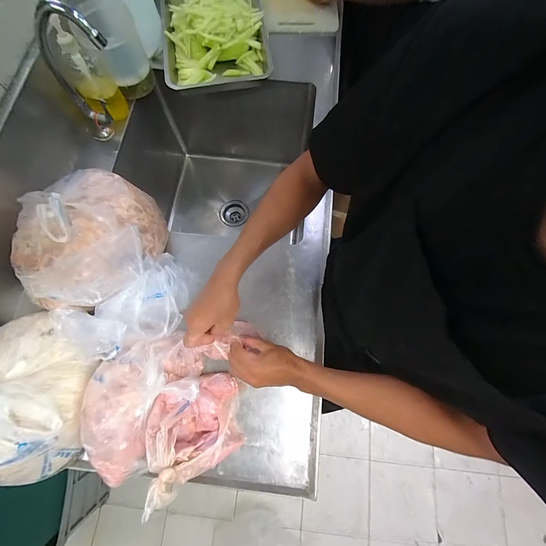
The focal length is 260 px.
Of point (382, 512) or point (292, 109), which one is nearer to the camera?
point (292, 109)

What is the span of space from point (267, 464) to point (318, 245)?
18.12 inches

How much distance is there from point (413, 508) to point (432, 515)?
9.2cm

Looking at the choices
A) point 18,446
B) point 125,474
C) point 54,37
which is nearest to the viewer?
point 18,446

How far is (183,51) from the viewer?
742 millimetres

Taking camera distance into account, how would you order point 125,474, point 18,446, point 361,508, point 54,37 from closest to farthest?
point 18,446 → point 125,474 → point 54,37 → point 361,508

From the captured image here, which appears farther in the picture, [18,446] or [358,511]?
[358,511]

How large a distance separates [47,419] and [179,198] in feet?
2.882

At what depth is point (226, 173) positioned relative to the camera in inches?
42.60

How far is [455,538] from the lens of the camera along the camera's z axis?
3.774 feet

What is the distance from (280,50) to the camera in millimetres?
777

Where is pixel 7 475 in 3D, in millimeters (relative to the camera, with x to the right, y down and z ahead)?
(-419, 319, 403)

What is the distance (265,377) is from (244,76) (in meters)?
0.788

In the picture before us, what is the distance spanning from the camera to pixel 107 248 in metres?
0.463

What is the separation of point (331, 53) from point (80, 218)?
0.936 metres

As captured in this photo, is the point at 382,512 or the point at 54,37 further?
the point at 382,512

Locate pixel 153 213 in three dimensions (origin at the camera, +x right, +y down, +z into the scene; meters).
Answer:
(-0.267, -0.132, 0.571)

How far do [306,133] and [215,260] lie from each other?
0.596m

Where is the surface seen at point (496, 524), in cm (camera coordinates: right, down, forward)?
(103.9, 117.0, 118.7)

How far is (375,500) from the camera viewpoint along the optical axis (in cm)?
116.3

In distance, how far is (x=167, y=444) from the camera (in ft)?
1.400

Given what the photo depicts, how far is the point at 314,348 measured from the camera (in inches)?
21.61

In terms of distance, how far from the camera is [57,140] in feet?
2.189
